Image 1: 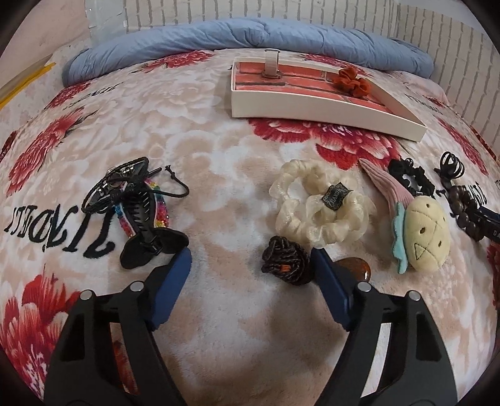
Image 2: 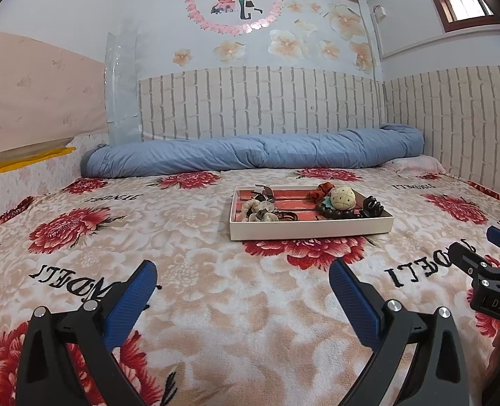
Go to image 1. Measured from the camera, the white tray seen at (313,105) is 202 mm away.
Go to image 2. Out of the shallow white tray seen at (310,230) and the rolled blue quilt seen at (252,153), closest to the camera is the shallow white tray.
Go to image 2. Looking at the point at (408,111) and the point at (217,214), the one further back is the point at (408,111).
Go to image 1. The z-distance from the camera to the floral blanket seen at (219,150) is 182 mm.
